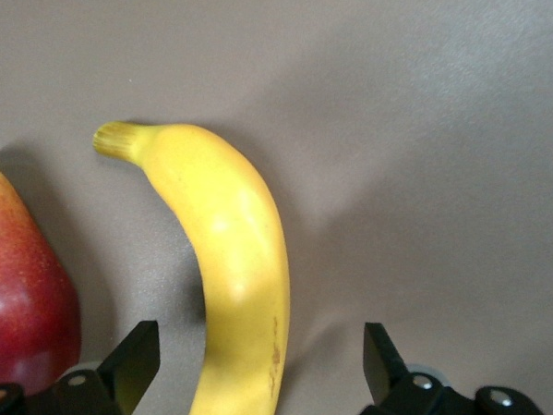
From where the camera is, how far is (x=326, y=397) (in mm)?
173

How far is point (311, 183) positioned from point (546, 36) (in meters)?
0.124

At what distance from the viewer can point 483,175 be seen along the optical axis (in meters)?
0.162

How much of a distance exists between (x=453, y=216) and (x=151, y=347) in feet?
0.473

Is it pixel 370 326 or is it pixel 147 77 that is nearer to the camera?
pixel 370 326

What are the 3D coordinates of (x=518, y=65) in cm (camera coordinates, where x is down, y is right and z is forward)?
(-6.5, 11.0, 15.9)

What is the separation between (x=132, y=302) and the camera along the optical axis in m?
0.179

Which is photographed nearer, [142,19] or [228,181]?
[228,181]

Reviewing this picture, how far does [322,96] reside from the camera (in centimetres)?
16.7

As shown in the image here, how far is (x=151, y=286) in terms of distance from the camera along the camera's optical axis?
178 millimetres

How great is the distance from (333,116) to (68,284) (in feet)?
0.469

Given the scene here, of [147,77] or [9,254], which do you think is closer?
[9,254]

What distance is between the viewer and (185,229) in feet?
0.474

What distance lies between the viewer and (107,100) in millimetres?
175

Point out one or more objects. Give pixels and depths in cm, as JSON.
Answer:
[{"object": "banana", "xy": [232, 269], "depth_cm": 13.4}]

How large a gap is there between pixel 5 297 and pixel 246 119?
0.400ft

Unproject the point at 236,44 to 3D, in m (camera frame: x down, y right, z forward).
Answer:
(-0.077, -0.019, 0.169)

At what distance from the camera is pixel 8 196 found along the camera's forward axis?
15.4 centimetres
